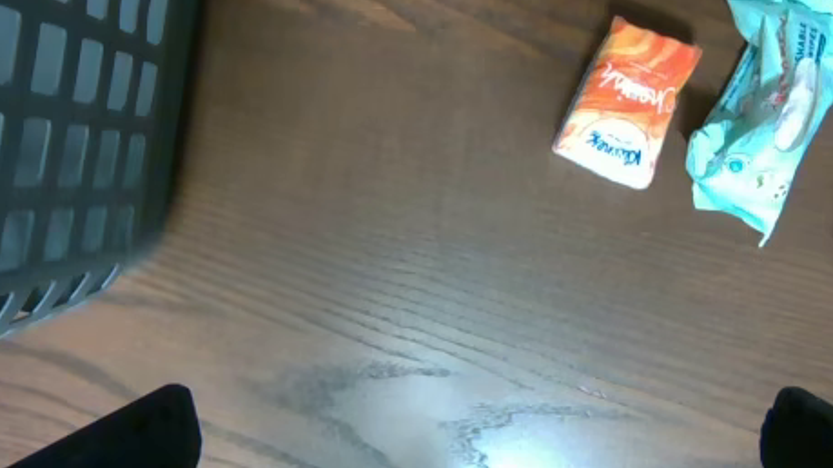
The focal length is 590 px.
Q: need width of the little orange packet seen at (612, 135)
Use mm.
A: Best guess: 45 mm.
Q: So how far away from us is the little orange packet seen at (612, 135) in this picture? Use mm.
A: Roughly 286 mm.
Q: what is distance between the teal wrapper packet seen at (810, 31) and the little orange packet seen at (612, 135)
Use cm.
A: ~10.1 cm
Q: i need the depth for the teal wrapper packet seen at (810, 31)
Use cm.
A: Close to 27.1 cm.
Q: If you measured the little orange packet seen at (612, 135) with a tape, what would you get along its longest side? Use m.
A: Looks like 0.072 m.
